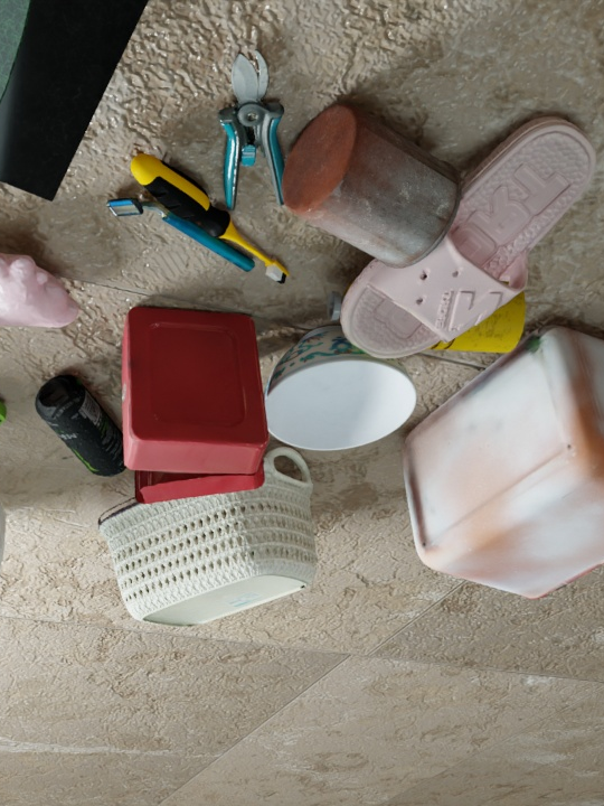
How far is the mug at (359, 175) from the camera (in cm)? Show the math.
Endpoints: (296, 139), (443, 238)
Physical size: about 13.6 cm
Size in the image = sqrt((443 - 296)^2 + (238 - 139)^2) = 177 px
Focal length: about 1030 px
Distance = focal length * physical size / size in the image = 1030 * 13.6 / 177 = 79.1 cm
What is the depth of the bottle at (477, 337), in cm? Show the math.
Endpoints: (330, 319), (525, 320)
Physical size: about 17.3 cm
Size in the image = sqrt((525 - 330)^2 + (320 - 319)^2) = 195 px
Distance = focal length * physical size / size in the image = 1030 * 17.3 / 195 = 91.4 cm
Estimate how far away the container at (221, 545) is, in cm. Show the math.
Endpoints: (116, 578), (312, 511)
Physical size: about 23.7 cm
Size in the image = sqrt((312 - 116)^2 + (578 - 511)^2) = 207 px
Distance = focal length * physical size / size in the image = 1030 * 23.7 / 207 = 117.9 cm
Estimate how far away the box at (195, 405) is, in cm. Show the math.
Endpoints: (192, 309), (192, 497)
Physical size: about 17.0 cm
Size in the image = 497 - 309 = 188 px
Distance = focal length * physical size / size in the image = 1030 * 17.0 / 188 = 93.1 cm
